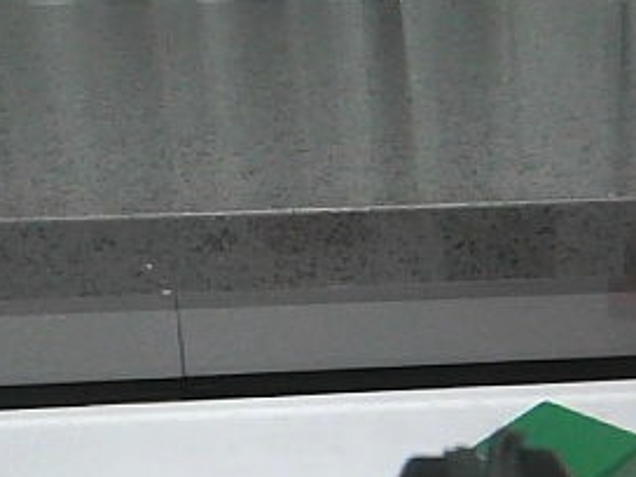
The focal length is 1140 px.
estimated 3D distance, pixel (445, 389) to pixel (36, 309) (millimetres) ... 198
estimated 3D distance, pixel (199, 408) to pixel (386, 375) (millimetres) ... 92
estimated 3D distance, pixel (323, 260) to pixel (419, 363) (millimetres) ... 77
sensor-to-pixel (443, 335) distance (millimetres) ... 563
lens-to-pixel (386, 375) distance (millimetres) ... 575
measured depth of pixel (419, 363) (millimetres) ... 571
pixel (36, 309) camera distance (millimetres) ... 567
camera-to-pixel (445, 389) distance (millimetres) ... 560
